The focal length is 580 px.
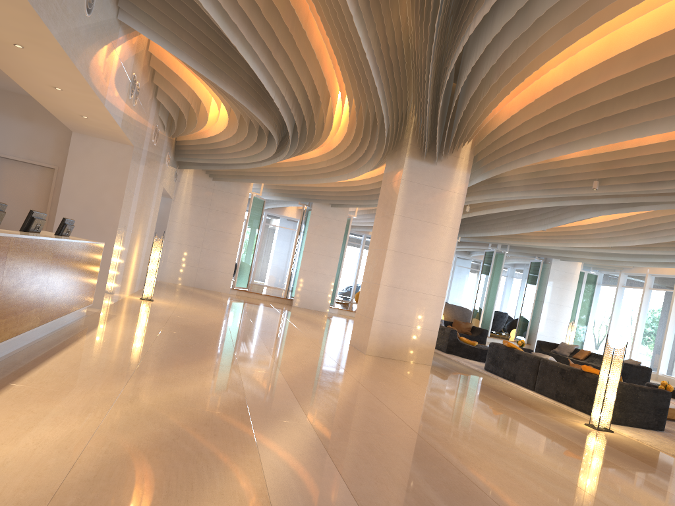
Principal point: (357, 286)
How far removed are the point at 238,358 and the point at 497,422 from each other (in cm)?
318

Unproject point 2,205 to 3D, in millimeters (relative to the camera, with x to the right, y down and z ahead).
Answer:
(-3105, -714, 5116)

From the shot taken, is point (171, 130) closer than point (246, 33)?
No

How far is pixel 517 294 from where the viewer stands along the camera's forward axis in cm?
2890

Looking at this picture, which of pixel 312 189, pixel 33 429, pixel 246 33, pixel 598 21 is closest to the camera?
pixel 33 429

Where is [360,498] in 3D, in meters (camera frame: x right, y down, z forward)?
(0.01, 1.21, 3.35)

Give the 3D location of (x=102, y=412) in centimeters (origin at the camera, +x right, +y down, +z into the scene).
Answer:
(-174, 85, 398)

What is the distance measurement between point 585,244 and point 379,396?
12.3 metres

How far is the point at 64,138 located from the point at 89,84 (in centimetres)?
380

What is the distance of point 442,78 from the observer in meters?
6.86

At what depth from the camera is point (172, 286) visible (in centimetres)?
1744

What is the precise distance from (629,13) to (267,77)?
14.5 feet

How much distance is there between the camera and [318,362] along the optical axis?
322 inches

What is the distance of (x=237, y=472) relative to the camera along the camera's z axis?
3372mm

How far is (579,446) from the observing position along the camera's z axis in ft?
19.9

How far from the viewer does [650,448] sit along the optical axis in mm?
6748

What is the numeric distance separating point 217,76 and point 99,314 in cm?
382

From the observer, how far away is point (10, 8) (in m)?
4.07

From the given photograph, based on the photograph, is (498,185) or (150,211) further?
(150,211)

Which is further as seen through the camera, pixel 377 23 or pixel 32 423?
pixel 377 23

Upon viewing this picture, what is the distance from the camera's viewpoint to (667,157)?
8.27 meters

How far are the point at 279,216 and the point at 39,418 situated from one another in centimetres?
2358

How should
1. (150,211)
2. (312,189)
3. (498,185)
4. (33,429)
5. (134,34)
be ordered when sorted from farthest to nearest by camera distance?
(312,189)
(150,211)
(498,185)
(134,34)
(33,429)
